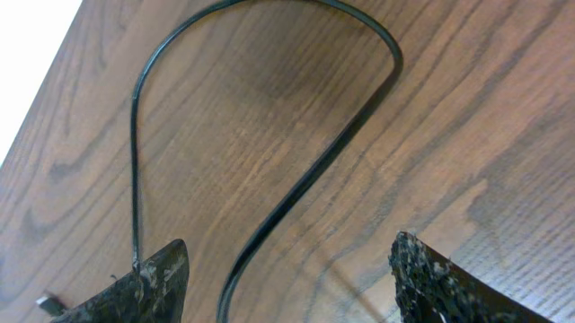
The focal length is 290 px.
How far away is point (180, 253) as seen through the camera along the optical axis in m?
0.086

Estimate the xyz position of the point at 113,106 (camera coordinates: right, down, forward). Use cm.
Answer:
(-14.8, -4.7, 25.1)

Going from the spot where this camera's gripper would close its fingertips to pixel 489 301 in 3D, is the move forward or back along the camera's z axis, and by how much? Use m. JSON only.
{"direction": "back", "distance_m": 0.039}

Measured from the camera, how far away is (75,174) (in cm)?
27.0

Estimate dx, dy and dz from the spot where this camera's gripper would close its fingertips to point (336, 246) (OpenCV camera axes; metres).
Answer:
(0.033, 0.020, 0.092)

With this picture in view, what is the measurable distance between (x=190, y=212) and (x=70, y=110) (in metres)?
0.160

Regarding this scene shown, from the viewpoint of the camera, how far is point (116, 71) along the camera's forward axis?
0.816 feet

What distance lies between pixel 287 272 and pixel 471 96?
0.155 m

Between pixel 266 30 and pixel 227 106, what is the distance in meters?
0.059

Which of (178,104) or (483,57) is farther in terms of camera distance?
(178,104)

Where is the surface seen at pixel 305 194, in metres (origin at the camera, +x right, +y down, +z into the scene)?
(0.014, 0.022, 0.193)

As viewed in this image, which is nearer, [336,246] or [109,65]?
[336,246]

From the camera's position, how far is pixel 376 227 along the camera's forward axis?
17.7cm

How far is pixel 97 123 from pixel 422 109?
0.861 ft

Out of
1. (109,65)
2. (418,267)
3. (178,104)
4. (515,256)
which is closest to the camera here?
(418,267)

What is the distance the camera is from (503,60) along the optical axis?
0.153m

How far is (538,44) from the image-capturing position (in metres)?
0.148

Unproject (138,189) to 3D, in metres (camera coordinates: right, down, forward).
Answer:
(-0.122, 0.025, 0.243)

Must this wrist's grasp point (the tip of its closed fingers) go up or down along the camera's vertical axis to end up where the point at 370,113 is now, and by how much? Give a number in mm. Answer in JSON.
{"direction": "up", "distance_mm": 63}

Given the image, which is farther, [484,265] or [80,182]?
[80,182]

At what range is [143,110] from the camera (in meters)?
0.240

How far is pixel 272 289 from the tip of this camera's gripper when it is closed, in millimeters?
121

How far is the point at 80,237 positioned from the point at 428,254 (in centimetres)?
30.3

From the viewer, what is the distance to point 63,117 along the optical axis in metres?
0.273

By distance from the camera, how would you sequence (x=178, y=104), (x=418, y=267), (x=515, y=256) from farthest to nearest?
(x=178, y=104) > (x=515, y=256) > (x=418, y=267)

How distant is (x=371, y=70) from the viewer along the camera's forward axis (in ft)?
0.579

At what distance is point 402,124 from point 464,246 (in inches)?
3.00
